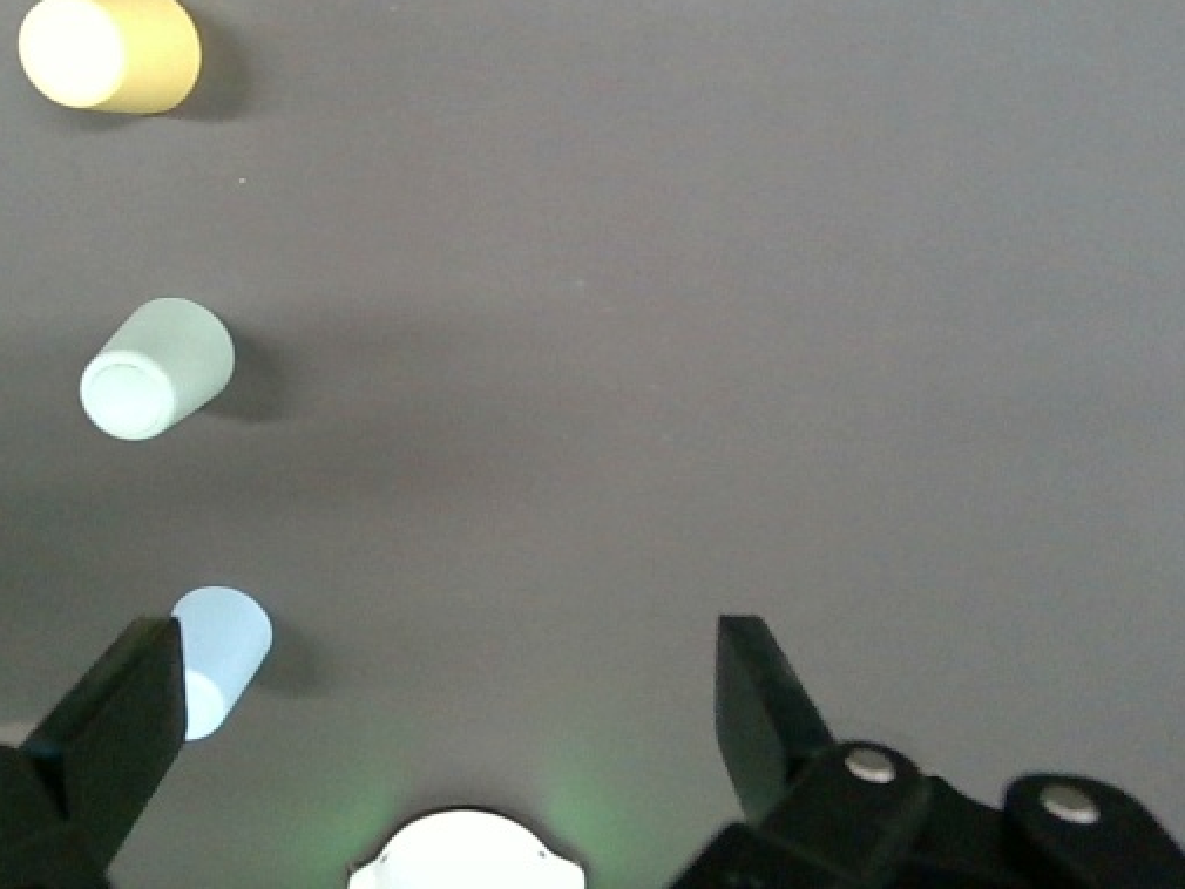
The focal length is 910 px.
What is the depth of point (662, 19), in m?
0.54
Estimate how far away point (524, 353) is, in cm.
60.1
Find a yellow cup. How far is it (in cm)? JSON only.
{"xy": [113, 45], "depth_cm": 47.0}
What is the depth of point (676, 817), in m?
0.72
